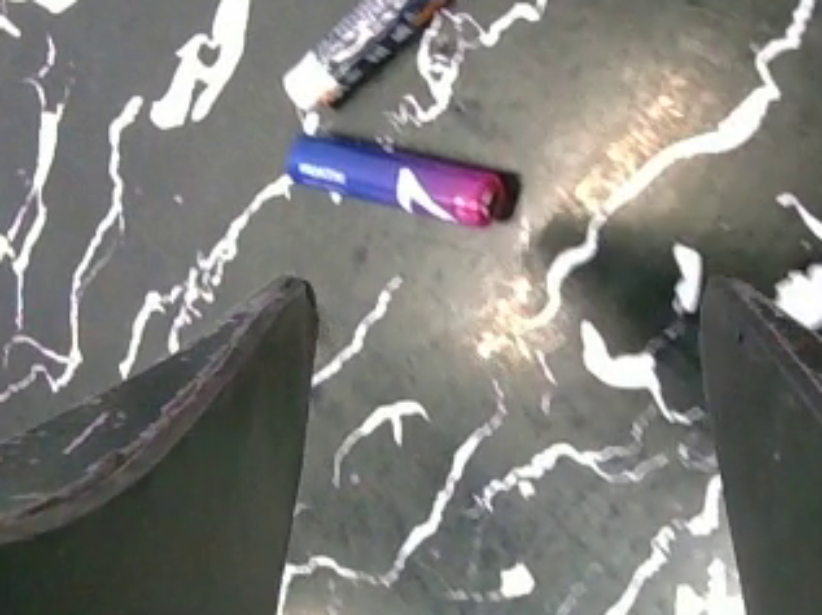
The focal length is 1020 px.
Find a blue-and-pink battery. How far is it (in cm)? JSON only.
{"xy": [398, 182], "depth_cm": 18.8}
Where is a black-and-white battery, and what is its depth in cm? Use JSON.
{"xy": [379, 24], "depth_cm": 18.8}
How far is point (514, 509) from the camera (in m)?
0.192
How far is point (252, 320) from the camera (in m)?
0.122
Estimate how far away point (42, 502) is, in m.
0.071
